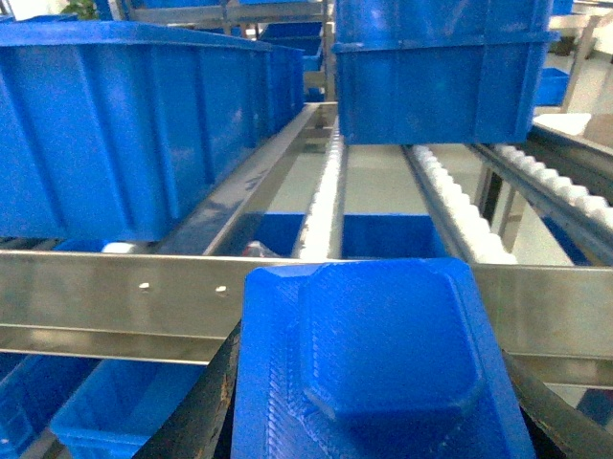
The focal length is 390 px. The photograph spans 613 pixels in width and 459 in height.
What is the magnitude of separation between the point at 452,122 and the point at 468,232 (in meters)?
0.370

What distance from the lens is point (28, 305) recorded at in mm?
295

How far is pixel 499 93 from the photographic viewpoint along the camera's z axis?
2.088 ft

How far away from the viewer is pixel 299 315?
0.067 metres

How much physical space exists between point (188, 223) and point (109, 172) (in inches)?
3.20

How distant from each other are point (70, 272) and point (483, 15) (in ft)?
2.135

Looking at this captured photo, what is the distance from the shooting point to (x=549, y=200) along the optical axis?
1.620 feet

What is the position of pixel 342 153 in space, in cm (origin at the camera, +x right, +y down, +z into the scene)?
(4.9, -14.9, 67.3)

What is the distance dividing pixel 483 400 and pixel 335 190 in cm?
44.3

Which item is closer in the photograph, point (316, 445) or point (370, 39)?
point (316, 445)

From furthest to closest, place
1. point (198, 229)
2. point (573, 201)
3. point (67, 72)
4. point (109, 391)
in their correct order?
point (109, 391) > point (573, 201) > point (198, 229) > point (67, 72)

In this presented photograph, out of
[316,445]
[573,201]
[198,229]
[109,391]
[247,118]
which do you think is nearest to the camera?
[316,445]

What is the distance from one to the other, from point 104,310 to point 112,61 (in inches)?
7.21

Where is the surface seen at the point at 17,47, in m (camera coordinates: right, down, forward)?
(-0.210, -0.136, 0.273)

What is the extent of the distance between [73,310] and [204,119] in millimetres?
228

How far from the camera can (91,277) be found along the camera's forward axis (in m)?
0.281

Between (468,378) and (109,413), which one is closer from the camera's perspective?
(468,378)

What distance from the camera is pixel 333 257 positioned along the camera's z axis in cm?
32.6

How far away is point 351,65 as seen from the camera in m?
0.650

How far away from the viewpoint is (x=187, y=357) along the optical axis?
29.7cm

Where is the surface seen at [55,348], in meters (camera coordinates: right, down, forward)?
(-0.210, 0.089, 0.313)

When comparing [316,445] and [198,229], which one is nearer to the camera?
[316,445]

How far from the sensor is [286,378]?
0.063 meters
